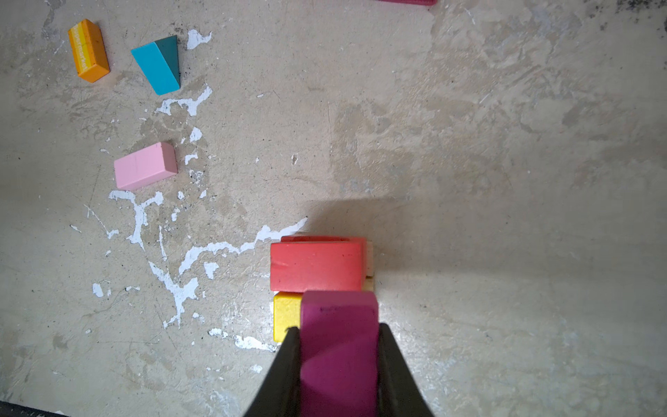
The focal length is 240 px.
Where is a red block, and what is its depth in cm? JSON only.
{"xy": [320, 265], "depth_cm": 14.7}
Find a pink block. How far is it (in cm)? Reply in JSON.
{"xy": [149, 165], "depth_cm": 23.2}
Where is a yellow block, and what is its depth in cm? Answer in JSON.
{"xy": [87, 42], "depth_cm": 26.1}
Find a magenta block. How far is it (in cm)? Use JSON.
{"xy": [339, 315], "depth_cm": 8.8}
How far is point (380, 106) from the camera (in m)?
0.206
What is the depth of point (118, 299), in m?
0.248
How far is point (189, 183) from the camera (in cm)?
24.0
